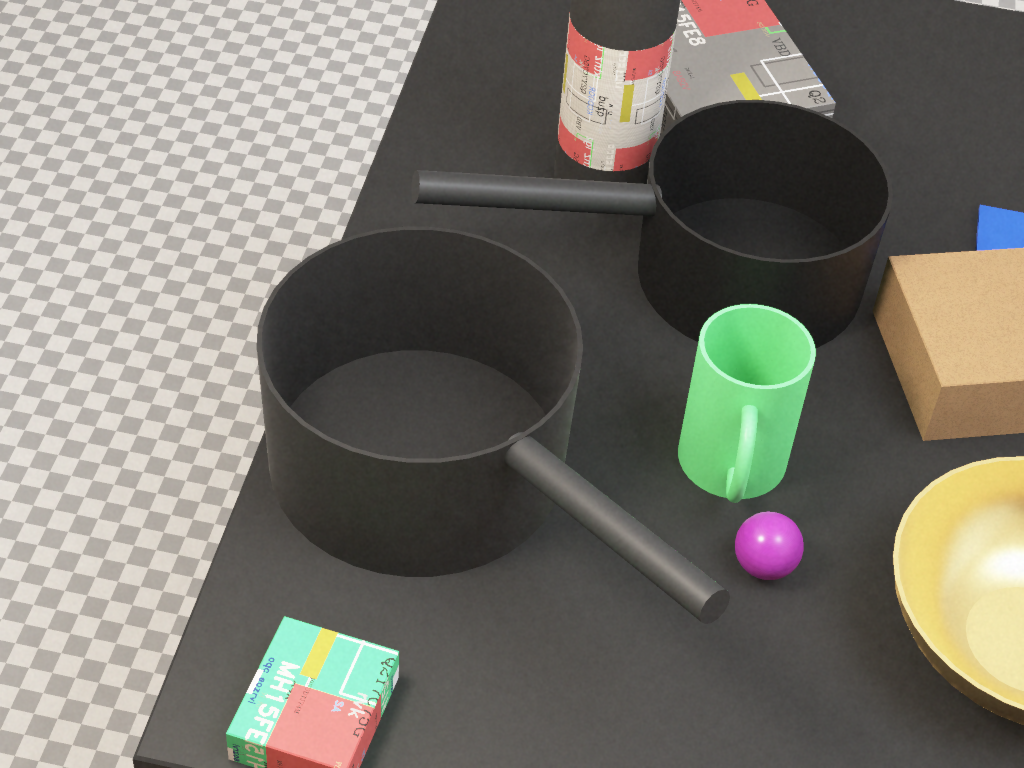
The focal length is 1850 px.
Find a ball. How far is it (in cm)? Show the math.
Location: (769, 545)
Endpoints: (735, 546), (803, 546)
Size in the image = 803 - 735 = 68 px
Physical size ≈ 4.2 cm
Depth = focal length * physical size / size in the image = 1850 * 4.2 / 68 = 114.3 cm
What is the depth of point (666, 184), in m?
1.354
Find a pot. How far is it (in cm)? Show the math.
Location: (435, 388)
Endpoints: (477, 566), (525, 256)
Size in the image = sqrt((525 - 477)^2 + (566 - 256)^2) = 314 px
Physical size ≈ 20.1 cm
Depth = focal length * physical size / size in the image = 1850 * 20.1 / 314 = 118.4 cm
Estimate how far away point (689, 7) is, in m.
1.502
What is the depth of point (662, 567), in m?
0.998
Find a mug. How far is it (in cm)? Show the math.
Location: (740, 413)
Endpoints: (720, 496), (767, 306)
Size in the image = sqrt((767 - 720)^2 + (496 - 306)^2) = 196 px
Physical size ≈ 12.8 cm
Depth = focal length * physical size / size in the image = 1850 * 12.8 / 196 = 120.8 cm
